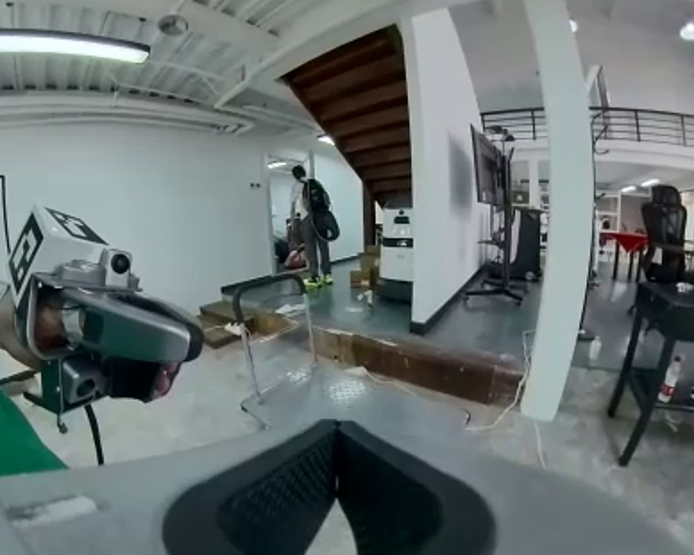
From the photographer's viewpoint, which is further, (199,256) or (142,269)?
(199,256)

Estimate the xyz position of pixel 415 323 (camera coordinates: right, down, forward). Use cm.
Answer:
(51.3, 33.8, 197.0)

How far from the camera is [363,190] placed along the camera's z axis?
3978 millimetres

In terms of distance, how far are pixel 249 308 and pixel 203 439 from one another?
1.726 m

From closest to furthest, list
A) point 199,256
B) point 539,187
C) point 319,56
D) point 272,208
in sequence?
point 319,56 → point 199,256 → point 272,208 → point 539,187

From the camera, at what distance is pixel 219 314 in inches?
114.53

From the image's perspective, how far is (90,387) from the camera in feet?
0.563

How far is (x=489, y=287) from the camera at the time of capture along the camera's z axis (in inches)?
119.73

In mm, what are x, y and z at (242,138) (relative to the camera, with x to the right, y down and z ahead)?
(-1477, -1996, 3500)

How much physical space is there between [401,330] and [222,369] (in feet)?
4.993

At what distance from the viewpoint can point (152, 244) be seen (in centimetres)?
269.0

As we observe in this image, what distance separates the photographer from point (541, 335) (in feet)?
4.169

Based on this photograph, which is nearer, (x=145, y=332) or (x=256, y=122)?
(x=145, y=332)

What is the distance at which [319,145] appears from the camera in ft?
14.914

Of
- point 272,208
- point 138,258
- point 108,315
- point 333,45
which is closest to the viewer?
point 108,315

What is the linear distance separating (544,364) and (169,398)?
2454mm

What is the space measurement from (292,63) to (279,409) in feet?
8.904

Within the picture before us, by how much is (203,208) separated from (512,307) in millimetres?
3711

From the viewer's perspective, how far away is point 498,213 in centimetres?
353.3

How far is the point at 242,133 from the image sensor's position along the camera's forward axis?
347.8 centimetres

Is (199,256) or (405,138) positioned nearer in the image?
(405,138)

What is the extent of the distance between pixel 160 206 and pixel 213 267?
1.033m

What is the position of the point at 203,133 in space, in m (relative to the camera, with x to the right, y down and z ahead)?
(-1.835, -1.876, 3.020)
